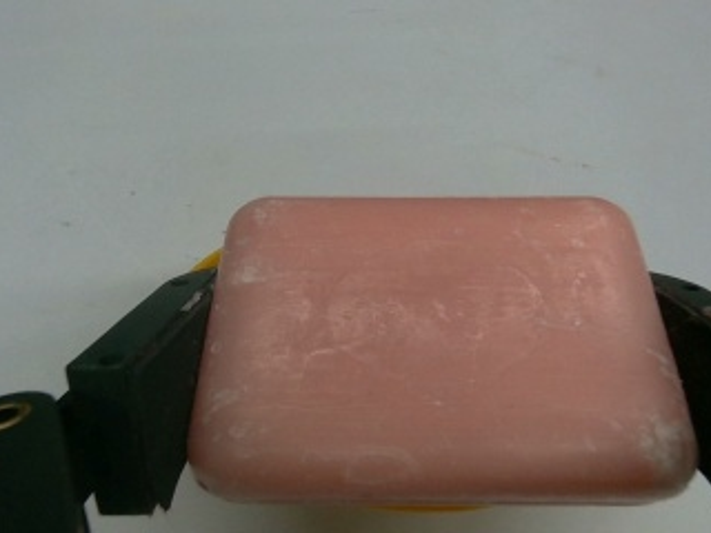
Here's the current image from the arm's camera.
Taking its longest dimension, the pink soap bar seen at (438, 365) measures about 7.3 cm.
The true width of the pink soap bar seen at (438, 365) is 4.9 cm.
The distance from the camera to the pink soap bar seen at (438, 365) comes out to 7.2 cm.
